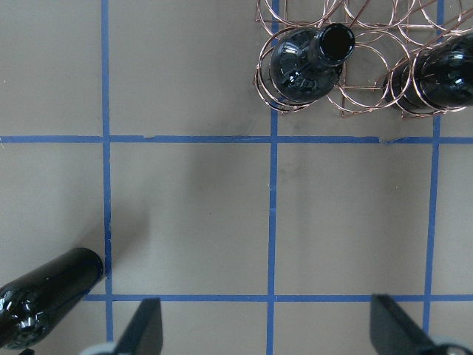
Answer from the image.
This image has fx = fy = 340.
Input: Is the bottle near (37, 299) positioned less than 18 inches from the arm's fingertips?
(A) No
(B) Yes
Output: (B) Yes
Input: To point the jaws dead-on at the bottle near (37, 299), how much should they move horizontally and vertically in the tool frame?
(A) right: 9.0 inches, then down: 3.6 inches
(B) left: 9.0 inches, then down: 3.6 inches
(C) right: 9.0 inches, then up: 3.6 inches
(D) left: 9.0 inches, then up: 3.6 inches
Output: (B) left: 9.0 inches, then down: 3.6 inches
